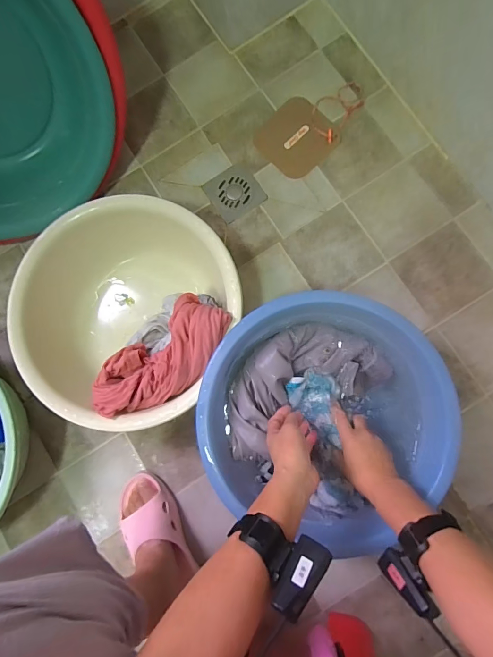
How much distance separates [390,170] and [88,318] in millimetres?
660

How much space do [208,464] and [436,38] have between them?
29.89 inches

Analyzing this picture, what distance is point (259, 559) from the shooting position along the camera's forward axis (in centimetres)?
35.3

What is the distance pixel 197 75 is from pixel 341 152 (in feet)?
1.17

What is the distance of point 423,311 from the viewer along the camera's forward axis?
2.214 feet

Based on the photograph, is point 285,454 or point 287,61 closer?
point 285,454

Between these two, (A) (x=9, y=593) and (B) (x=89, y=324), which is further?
(B) (x=89, y=324)

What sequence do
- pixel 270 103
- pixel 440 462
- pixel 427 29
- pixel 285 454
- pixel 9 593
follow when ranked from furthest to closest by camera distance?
pixel 270 103, pixel 427 29, pixel 440 462, pixel 285 454, pixel 9 593

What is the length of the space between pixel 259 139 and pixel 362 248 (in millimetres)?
312

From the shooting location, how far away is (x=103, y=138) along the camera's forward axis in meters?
0.69

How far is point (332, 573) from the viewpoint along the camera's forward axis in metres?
0.65

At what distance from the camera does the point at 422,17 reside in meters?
0.59

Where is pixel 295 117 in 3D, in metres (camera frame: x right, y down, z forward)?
(0.101, -0.435, 0.747)

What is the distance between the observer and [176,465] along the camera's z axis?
69.0 cm

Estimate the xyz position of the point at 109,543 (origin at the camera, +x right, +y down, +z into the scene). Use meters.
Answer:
(-0.254, 0.399, 0.675)

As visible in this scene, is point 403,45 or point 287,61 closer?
point 403,45

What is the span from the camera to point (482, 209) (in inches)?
26.88

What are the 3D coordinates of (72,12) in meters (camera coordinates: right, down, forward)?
(-0.261, -0.474, 0.543)

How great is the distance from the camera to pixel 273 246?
2.367ft

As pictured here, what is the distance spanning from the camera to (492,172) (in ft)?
2.09

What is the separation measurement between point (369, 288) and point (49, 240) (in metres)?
0.58

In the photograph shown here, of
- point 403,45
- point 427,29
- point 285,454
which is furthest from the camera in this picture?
point 403,45

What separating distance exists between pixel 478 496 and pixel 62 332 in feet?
2.59
